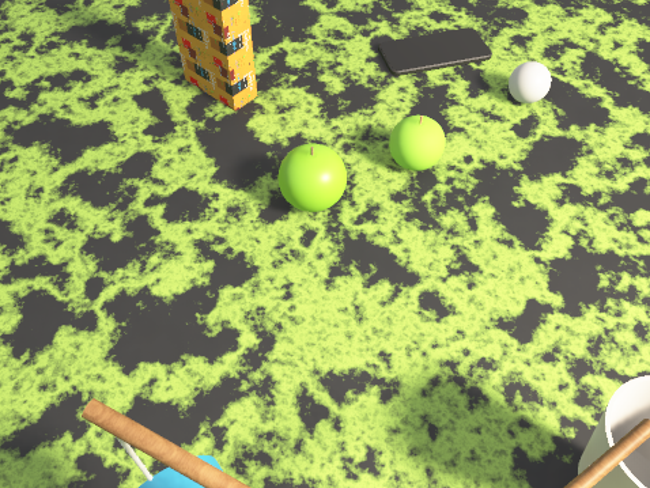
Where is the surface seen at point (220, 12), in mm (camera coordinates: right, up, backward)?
(-111, 246, -649)

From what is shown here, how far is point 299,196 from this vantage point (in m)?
0.613

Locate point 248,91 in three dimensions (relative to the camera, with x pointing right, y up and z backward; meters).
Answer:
(-0.095, 0.188, -0.752)

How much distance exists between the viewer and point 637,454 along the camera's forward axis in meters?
0.461

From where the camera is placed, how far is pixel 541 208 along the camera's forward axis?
0.660m

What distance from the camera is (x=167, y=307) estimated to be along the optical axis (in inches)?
22.77

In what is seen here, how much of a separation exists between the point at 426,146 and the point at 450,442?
0.307m

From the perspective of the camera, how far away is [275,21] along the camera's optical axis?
34.39 inches

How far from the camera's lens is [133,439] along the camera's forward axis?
0.804 ft

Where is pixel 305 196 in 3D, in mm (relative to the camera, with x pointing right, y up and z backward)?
(-20, 48, -612)

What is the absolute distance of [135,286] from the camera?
0.593 m

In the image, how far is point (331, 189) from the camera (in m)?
0.613

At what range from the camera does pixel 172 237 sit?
631 mm
